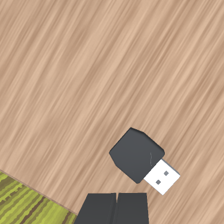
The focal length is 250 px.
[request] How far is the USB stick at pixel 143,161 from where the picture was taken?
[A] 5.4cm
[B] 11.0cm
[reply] [B]
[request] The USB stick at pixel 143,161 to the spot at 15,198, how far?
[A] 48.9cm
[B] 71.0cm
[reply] [B]
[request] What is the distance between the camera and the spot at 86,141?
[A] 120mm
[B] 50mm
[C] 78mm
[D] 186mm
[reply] [A]
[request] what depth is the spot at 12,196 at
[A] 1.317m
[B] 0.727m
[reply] [B]
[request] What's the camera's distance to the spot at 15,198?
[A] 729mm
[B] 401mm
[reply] [A]
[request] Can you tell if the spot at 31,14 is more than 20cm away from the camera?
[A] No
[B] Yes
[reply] [A]
